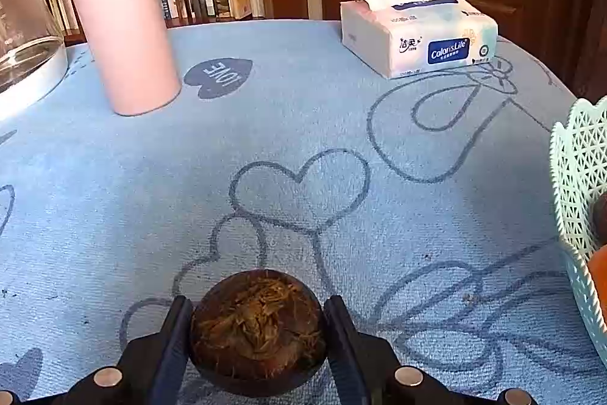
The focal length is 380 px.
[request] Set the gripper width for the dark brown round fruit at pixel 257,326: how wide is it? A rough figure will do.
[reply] approximately 4 centimeters
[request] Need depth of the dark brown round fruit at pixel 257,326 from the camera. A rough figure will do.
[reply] approximately 10 centimeters
